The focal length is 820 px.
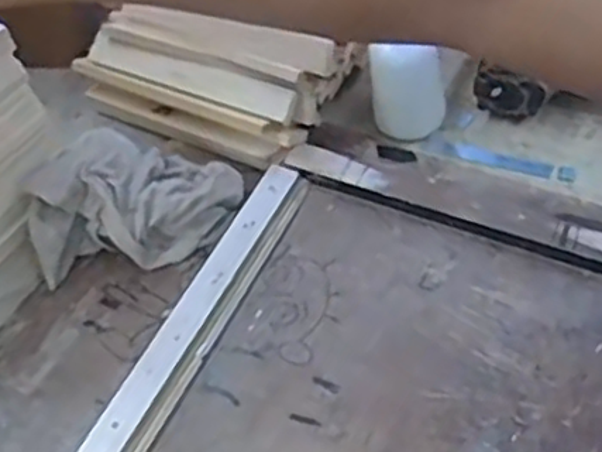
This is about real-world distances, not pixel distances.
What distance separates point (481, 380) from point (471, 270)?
3.55 inches

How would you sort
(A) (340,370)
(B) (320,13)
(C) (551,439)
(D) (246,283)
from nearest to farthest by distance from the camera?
(B) (320,13)
(C) (551,439)
(A) (340,370)
(D) (246,283)

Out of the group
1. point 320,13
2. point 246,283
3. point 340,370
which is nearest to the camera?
point 320,13

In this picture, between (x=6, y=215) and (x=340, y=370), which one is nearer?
(x=340, y=370)

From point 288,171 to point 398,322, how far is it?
0.16 meters

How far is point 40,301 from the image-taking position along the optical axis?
660 mm

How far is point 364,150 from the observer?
0.69 metres

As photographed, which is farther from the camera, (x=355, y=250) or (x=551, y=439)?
(x=355, y=250)

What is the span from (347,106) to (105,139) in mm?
205

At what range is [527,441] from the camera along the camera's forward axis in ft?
1.68

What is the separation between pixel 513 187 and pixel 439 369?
173 millimetres

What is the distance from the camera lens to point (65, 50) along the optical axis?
813 mm

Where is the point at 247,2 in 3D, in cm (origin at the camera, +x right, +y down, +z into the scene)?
(-2.5, -10.8, 40.2)

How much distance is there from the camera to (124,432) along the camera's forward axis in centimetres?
56.2

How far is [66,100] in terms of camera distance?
2.665ft

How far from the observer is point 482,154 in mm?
685

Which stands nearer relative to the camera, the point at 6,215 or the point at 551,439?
the point at 551,439

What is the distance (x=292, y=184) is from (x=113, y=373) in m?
0.19

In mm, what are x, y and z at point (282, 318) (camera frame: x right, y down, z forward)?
(-11, 66, 606)

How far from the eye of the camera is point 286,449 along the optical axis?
21.38 inches

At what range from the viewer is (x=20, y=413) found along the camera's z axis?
0.60 metres

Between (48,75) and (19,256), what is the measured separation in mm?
219

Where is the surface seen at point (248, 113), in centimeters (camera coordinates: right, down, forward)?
(-4.0, -9.1, 67.9)
